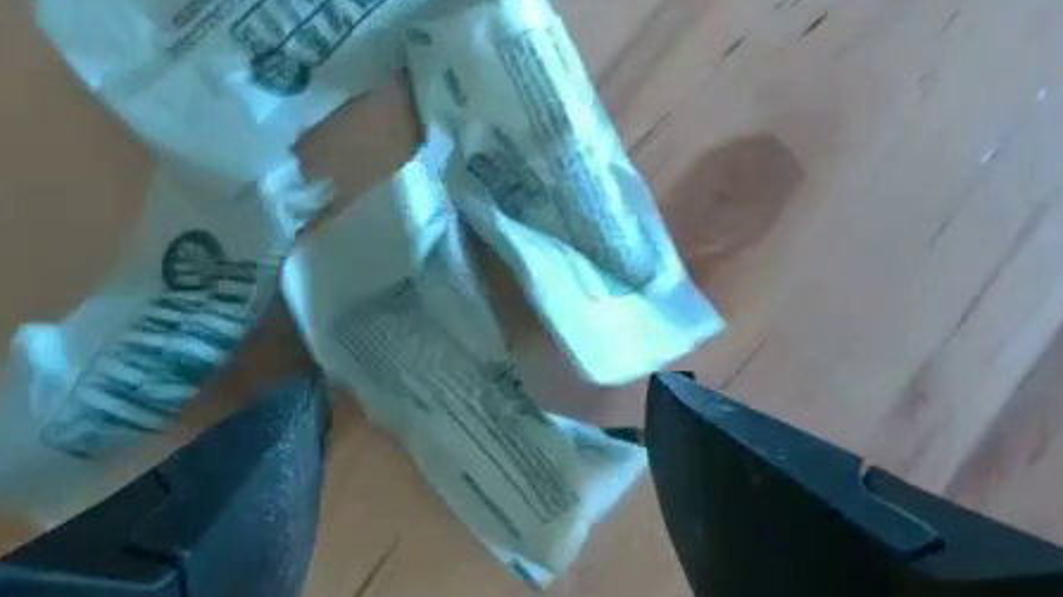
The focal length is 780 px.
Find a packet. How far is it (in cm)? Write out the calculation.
Position in the image: (529, 469)
Opposite edges: (348, 210), (578, 551)
Span in the image = √((578 - 348)² + (551 - 210)²) = 411 px
Actual span ≈ 5.8 cm
Distance = focal length · actual span / span in the image = 780 · 5.8 / 411 = 11.0 cm
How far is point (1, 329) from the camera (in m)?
0.100
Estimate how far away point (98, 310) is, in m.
0.096
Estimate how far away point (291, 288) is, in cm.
10.1
